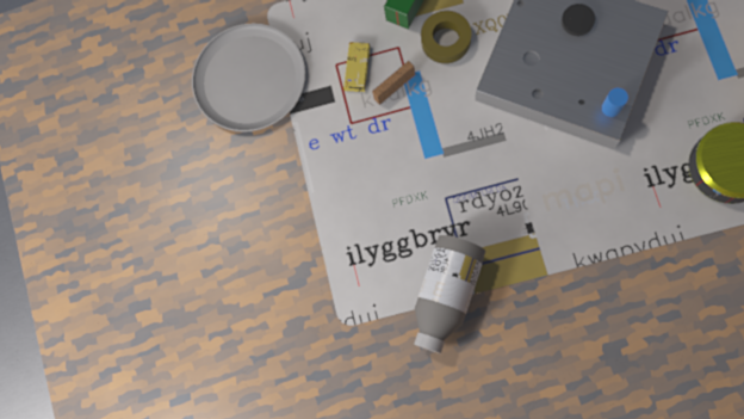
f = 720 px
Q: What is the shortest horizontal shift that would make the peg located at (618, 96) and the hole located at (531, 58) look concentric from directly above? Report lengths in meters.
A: 0.105 metres
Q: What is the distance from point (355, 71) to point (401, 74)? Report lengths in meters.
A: 0.059 metres
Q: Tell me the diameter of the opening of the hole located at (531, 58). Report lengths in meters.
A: 0.018 metres
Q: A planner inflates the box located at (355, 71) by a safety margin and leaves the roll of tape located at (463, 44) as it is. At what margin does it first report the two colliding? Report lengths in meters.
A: 0.062 metres
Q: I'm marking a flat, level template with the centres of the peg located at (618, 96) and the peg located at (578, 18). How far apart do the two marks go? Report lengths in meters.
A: 0.111 metres
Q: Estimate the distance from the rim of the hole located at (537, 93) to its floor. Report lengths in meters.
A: 0.007 metres
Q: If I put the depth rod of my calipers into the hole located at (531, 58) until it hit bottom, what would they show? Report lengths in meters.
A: 0.004 metres
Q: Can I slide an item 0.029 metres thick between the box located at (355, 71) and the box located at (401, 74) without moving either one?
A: no
